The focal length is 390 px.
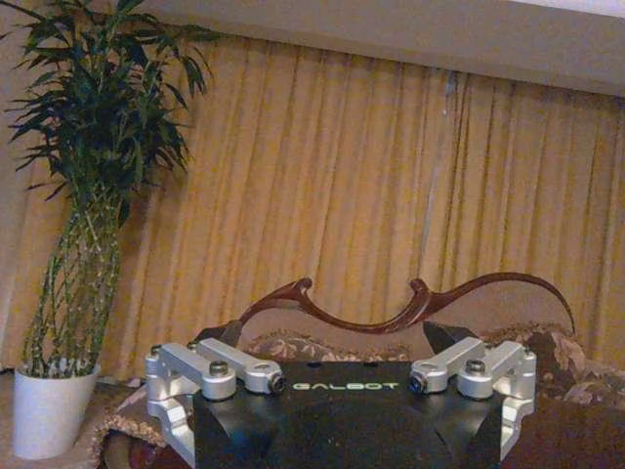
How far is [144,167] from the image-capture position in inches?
66.46

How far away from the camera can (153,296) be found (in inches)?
93.40

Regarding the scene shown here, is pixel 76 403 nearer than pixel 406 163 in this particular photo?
Yes

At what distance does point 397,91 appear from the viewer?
8.127 ft

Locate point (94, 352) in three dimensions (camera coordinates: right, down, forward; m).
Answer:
(-1.012, 0.522, 1.753)

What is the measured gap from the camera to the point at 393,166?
2.443 metres

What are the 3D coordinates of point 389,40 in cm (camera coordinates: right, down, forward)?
(42.8, -113.3, 218.1)

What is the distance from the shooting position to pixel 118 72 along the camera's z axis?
5.407 ft

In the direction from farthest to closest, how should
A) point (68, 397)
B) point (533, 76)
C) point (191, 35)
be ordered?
1. point (533, 76)
2. point (191, 35)
3. point (68, 397)

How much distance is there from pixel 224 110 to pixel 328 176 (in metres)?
0.788

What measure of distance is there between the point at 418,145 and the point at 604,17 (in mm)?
1051

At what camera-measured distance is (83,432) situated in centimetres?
181.1

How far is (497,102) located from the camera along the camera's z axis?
251.2 cm

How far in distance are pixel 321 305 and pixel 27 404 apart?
4.958ft

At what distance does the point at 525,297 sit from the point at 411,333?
588 mm

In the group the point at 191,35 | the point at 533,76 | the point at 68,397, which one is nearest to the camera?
the point at 68,397

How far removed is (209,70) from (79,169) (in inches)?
41.28

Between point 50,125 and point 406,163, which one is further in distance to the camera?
point 406,163

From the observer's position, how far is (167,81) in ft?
7.884

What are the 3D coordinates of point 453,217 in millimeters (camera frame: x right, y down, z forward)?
(886, -137, 2439)

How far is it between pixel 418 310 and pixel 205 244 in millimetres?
1339

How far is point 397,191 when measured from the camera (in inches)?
95.54

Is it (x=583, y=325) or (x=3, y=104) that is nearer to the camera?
(x=3, y=104)
